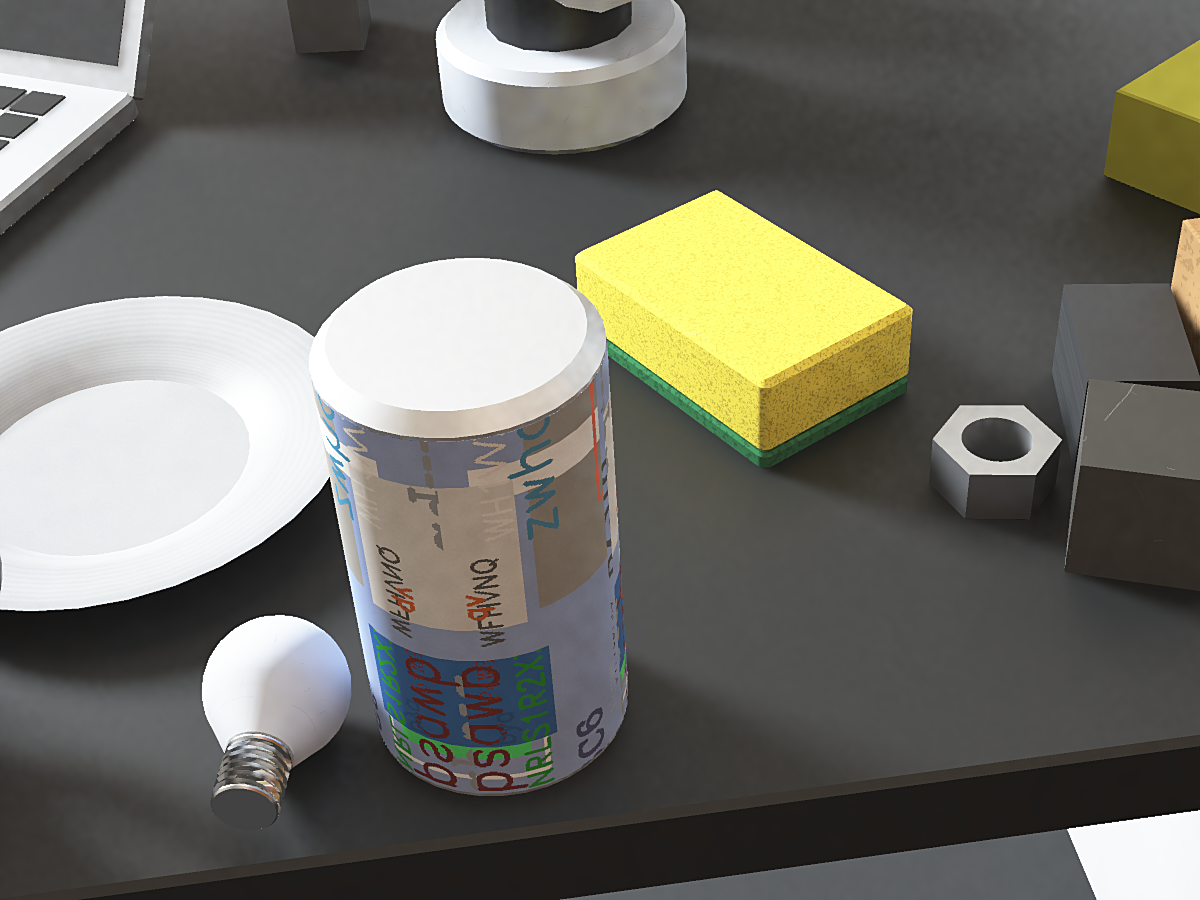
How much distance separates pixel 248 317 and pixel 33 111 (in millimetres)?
189

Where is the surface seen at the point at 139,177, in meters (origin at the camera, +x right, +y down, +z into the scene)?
(-0.179, -0.106, 0.699)

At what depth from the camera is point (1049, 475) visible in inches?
20.53

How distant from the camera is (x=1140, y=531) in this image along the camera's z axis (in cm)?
48.6

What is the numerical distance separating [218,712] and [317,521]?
0.104 metres

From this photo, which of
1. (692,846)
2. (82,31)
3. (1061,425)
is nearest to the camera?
(692,846)

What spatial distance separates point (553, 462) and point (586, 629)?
0.055m

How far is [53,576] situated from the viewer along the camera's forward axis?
0.506 metres

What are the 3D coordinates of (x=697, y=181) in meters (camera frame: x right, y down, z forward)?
(0.037, -0.101, 0.675)

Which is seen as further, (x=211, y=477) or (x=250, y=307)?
(x=250, y=307)

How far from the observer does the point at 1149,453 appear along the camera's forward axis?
480mm

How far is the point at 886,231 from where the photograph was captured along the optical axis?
2.106 feet

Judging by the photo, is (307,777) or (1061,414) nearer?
(307,777)

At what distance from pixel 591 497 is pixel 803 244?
201mm

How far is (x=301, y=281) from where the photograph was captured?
2.088 ft

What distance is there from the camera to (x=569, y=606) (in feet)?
1.361

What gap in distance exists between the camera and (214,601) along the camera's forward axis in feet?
1.675
